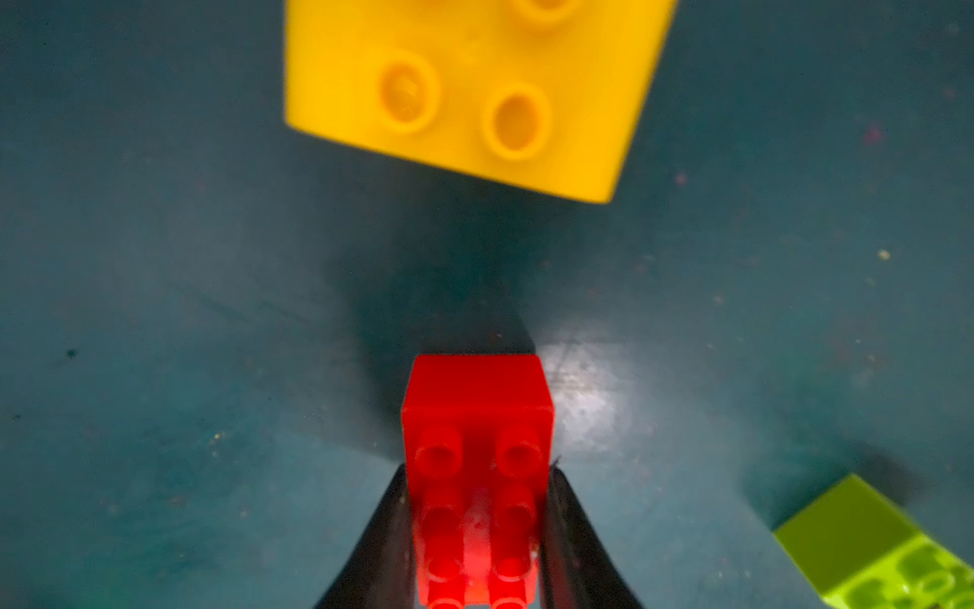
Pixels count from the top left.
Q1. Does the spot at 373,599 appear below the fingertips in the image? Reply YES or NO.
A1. YES.

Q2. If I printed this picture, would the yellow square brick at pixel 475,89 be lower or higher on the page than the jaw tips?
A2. Higher.

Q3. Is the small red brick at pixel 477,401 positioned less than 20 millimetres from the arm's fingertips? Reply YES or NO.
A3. NO.

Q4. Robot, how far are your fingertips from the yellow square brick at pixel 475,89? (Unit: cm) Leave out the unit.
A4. 9.1

